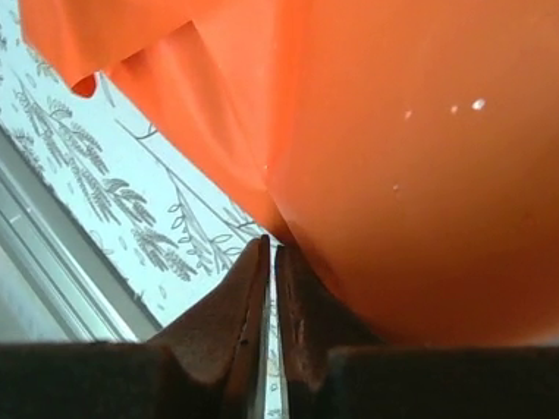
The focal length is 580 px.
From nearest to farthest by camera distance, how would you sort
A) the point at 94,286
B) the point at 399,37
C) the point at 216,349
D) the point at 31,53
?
the point at 216,349 < the point at 399,37 < the point at 31,53 < the point at 94,286

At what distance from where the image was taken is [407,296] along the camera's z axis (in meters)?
0.122

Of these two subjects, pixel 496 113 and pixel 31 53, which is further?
pixel 31 53

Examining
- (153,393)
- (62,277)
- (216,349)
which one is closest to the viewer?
(153,393)

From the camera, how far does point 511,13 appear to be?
0.282ft

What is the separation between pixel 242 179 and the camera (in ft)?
0.454

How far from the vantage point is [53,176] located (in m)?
0.239

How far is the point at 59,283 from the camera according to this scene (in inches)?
11.58

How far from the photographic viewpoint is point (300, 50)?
113 mm

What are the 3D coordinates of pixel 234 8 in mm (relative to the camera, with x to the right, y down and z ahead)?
(-9, -41, 115)

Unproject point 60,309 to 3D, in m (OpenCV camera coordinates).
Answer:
(-0.116, 0.053, 0.309)

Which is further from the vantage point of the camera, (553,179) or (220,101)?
(220,101)

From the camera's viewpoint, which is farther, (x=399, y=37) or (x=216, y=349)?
(x=399, y=37)

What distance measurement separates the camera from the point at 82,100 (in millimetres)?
194

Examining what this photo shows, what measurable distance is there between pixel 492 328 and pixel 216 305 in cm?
5.5

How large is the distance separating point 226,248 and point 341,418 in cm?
14.1

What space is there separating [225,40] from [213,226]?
66 millimetres

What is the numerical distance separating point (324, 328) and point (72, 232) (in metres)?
0.192

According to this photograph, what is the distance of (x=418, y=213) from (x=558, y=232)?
2.5cm

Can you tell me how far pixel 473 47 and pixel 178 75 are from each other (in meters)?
0.074

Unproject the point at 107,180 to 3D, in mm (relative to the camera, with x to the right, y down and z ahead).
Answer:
(-62, -10, 207)

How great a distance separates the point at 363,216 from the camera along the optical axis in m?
0.119

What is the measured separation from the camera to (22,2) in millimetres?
152
